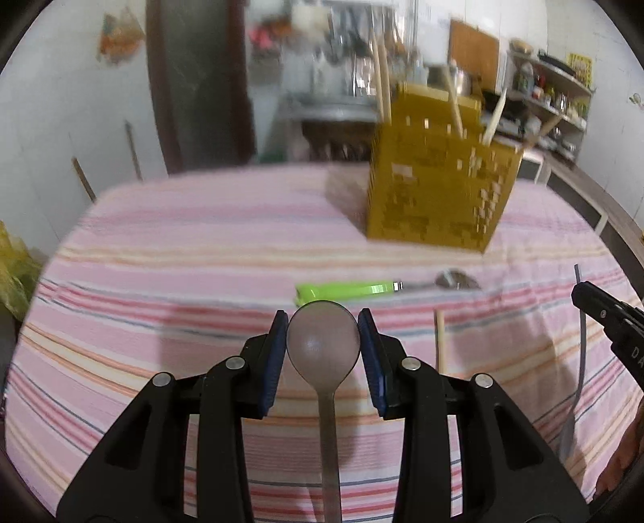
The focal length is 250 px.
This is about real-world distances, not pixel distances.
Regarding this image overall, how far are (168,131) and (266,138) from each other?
0.67 metres

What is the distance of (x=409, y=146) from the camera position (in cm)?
19.4

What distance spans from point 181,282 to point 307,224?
148 millimetres

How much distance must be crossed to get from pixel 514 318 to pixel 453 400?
0.622 ft

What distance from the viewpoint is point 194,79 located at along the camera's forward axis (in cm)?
103.8

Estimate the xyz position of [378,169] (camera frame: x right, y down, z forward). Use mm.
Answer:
(52, -79, 214)

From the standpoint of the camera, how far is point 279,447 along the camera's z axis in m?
0.12

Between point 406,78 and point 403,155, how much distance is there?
1402mm

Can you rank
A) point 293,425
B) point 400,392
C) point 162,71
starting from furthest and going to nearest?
point 162,71
point 293,425
point 400,392

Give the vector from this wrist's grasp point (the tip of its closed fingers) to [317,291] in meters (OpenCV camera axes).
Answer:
(-0.003, -0.007, 0.070)

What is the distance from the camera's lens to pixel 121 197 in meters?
0.33

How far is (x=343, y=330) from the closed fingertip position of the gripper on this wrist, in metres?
0.02

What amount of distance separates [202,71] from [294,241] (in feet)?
4.77

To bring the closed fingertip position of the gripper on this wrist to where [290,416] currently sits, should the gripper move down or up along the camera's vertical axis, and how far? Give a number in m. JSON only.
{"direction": "down", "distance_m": 0.068}

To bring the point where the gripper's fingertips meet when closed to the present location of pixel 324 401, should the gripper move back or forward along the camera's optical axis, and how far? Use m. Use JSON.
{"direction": "back", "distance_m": 0.033}

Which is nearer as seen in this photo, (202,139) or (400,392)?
(400,392)

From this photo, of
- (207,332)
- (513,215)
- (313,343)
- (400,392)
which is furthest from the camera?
(513,215)

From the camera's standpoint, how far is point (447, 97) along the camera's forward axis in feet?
0.70

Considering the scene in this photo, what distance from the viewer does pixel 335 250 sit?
24.8 centimetres

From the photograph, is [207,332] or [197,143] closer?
[207,332]

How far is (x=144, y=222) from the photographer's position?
274 millimetres

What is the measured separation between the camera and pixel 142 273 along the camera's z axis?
212mm

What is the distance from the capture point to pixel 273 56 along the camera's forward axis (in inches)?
38.59

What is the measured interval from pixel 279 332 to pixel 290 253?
145 mm

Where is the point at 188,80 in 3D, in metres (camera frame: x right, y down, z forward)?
(-0.786, -1.036, 1.030)

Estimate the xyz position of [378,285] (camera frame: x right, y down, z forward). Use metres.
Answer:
(0.048, 0.024, 0.206)

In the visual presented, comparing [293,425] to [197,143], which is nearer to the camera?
[293,425]
